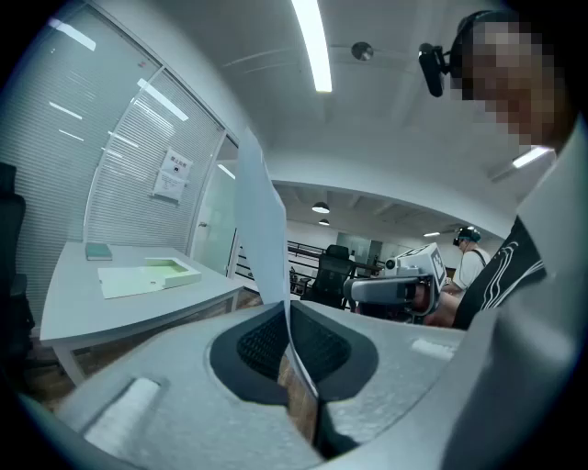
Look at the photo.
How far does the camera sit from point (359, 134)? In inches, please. I'd say 86.4 in.
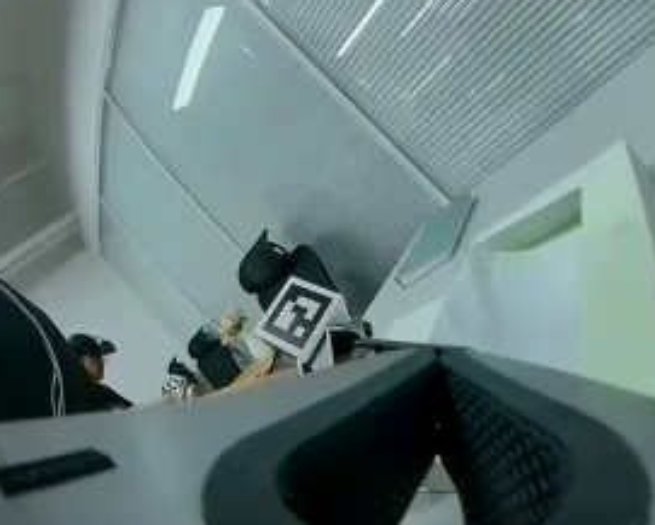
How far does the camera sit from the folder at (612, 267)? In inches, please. I'd say 8.0 in.
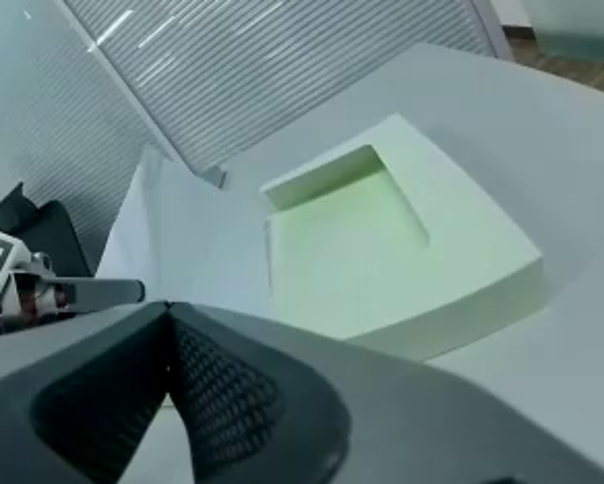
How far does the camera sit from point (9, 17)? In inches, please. I'd say 24.5 in.
